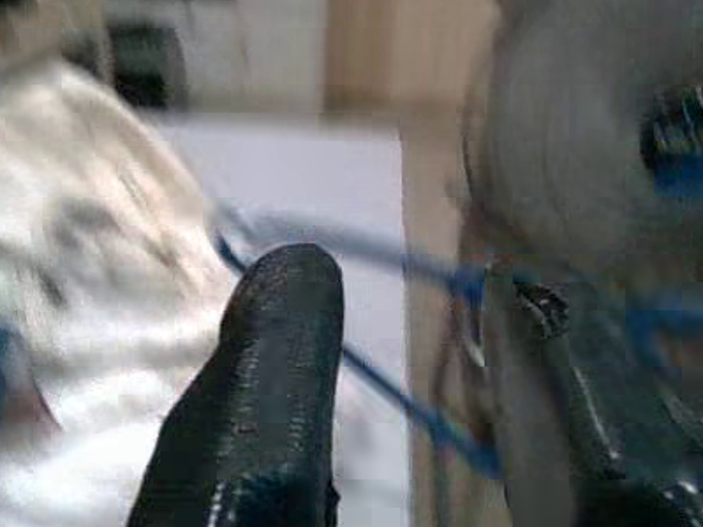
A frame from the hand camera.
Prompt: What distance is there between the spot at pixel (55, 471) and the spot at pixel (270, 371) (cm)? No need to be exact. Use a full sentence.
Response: The distance separating the spot at pixel (55, 471) and the spot at pixel (270, 371) is roughly 28cm.

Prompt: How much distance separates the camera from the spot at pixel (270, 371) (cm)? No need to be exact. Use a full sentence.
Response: The spot at pixel (270, 371) lies at roughly 7cm from the camera.

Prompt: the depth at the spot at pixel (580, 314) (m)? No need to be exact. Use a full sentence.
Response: The estimated depth of the spot at pixel (580, 314) from the camera is 0.08m.

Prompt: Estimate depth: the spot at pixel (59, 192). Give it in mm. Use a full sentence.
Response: In this image, the depth of the spot at pixel (59, 192) is roughly 393mm.

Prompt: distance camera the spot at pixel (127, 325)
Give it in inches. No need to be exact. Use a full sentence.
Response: The spot at pixel (127, 325) lies at roughly 15in from the camera.

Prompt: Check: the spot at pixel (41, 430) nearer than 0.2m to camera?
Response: No.

